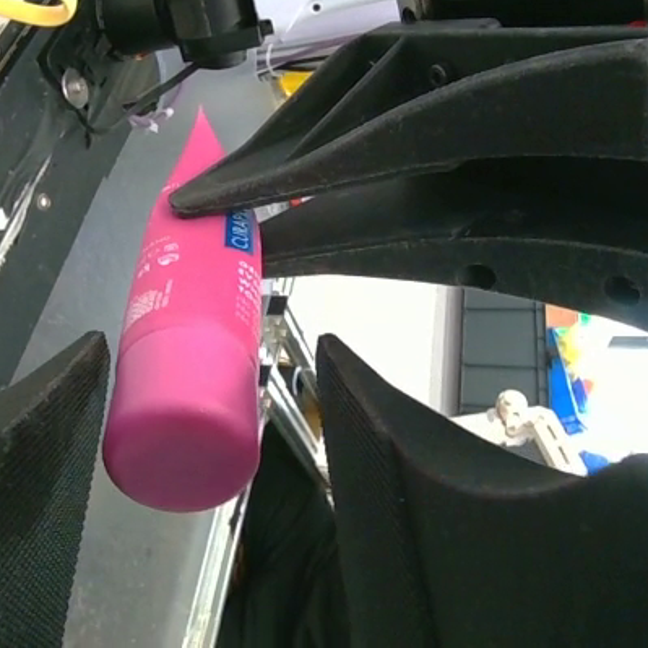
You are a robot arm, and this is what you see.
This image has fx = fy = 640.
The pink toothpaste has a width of 2.9 centimeters.
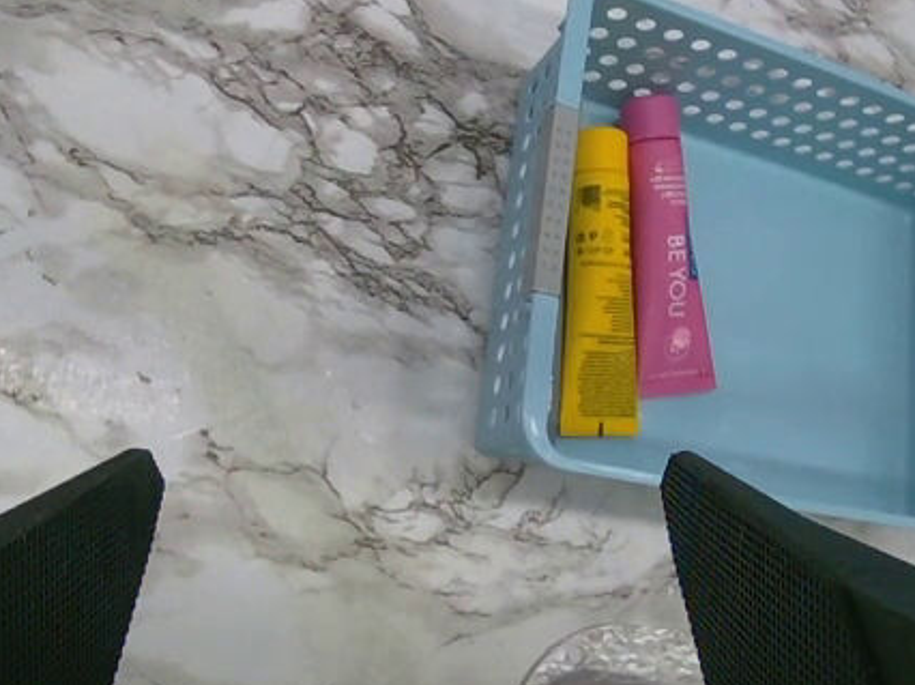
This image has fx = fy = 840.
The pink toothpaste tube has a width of 3.0 centimeters.
